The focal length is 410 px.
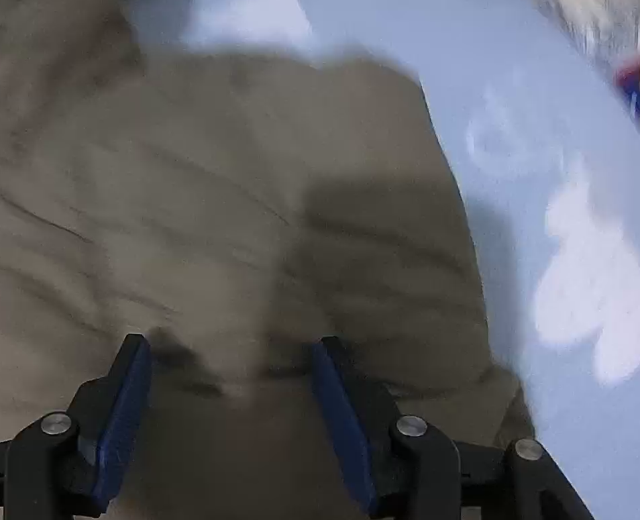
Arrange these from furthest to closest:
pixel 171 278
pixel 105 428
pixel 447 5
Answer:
pixel 447 5
pixel 171 278
pixel 105 428

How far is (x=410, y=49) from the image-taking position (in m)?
0.251

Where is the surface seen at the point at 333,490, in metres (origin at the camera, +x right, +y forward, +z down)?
(0.006, 0.096, 0.060)

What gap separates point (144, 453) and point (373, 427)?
60mm

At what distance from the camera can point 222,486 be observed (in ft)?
0.303

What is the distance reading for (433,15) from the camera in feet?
0.906

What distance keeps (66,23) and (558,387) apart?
311 mm

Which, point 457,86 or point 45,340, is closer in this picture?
point 45,340

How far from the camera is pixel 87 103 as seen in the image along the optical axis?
0.546 feet

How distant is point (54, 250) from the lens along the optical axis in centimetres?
11.3

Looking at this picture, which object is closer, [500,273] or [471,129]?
[500,273]

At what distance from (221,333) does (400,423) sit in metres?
0.055

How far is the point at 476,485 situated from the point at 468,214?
0.147 metres

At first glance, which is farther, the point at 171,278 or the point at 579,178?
the point at 579,178

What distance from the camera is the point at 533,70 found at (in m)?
0.258

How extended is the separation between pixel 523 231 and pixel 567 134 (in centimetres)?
9.8

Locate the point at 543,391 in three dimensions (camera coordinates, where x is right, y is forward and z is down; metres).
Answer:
(0.103, 0.158, 0.058)

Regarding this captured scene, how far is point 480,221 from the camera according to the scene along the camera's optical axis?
19.2cm

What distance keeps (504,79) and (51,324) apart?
11.48 inches

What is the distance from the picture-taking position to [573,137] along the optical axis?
22.9cm

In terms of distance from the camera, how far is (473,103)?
230 mm

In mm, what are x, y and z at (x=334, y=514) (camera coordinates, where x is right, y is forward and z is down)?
(7, 94, 67)

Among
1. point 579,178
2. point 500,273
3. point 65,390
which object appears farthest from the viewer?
point 579,178
